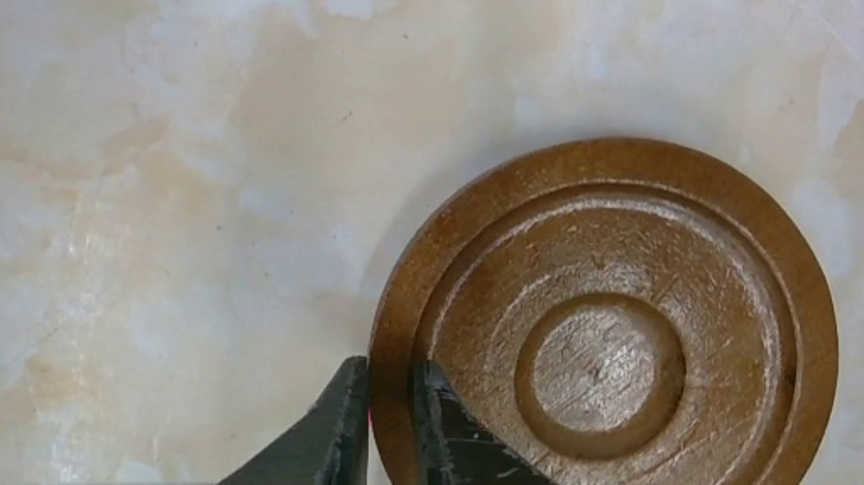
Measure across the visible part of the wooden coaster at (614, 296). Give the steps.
Real span ≈ 10.9 cm
Edges: (373, 326), (833, 322)
Apparent span = √((833 − 373)² + (326 − 322)²) = 460 px
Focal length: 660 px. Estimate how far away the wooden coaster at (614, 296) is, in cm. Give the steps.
Distance = focal length × real span ÷ apparent span = 660 × 10.9 ÷ 460 = 15.6 cm
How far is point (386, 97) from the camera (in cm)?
15.0
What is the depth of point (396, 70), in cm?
14.9
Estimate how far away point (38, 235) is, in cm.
15.2
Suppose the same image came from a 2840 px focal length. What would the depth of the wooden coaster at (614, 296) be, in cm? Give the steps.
Distance = focal length × real span ÷ apparent span = 2840 × 10.9 ÷ 460 = 67.3 cm
